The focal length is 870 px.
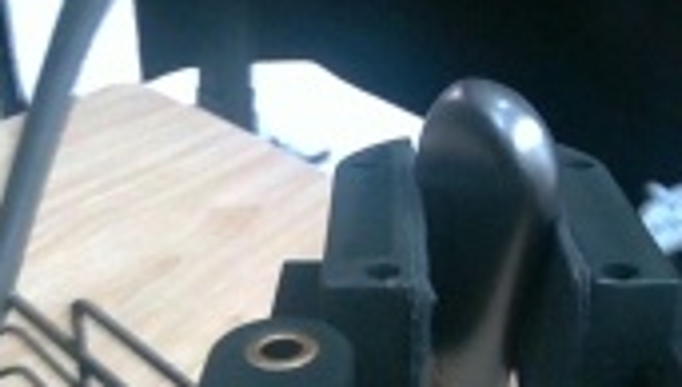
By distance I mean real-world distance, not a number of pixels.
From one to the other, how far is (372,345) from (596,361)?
2.0 cm

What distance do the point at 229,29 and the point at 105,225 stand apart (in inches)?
42.71

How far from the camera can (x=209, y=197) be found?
20.73 inches

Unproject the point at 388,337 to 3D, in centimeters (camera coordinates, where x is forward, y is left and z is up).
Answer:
(7.7, -0.4, -1.3)

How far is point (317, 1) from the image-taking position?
5.324 ft

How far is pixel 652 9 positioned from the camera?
3.854ft

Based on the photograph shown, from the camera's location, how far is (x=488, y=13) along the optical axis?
136.8cm

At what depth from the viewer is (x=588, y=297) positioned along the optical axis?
7.6 cm

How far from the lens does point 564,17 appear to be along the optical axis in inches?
50.16

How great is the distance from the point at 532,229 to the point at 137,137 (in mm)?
513

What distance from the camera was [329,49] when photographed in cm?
165.2

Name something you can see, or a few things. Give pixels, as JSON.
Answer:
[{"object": "dark utensil", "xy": [476, 309]}]

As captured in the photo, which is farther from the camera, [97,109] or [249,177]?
[97,109]

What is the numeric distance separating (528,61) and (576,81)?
0.09 m

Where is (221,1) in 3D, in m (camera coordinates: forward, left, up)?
(1.507, 0.205, 0.331)

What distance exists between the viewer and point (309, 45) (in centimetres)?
167.5
